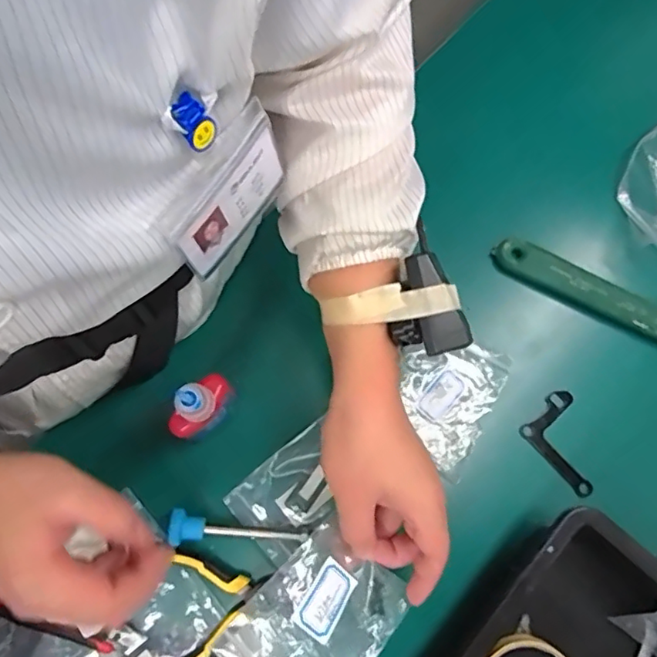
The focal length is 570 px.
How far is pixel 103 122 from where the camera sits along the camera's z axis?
255mm

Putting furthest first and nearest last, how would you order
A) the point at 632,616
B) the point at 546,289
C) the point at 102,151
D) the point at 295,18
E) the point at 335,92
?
the point at 546,289, the point at 632,616, the point at 335,92, the point at 295,18, the point at 102,151

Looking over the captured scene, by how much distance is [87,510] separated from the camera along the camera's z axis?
35.9 cm

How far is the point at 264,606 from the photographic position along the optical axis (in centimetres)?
40.9

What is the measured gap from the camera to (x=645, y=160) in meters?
0.573

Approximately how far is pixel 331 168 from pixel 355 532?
0.257 meters

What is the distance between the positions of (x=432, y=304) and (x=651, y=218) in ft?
1.032

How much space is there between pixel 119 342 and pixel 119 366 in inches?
1.58

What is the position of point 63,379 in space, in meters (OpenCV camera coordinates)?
(-0.194, 0.037, 0.419)

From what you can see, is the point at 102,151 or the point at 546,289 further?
the point at 546,289

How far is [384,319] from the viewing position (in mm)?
393

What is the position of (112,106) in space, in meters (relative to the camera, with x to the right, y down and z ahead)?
(-0.095, -0.098, 0.253)

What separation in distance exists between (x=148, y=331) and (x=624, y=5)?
0.772m

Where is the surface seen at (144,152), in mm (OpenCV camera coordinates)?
(-91, -87, 284)

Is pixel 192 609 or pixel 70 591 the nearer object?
pixel 70 591

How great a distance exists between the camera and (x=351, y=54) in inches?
13.76

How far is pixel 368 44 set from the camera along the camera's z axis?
1.128 feet

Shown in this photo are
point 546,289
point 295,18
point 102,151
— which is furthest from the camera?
point 546,289

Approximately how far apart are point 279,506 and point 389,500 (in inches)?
5.45

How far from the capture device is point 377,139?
38.5cm

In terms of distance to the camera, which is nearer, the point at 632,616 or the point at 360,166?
the point at 360,166

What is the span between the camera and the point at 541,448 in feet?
1.703

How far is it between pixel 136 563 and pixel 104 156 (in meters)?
0.260
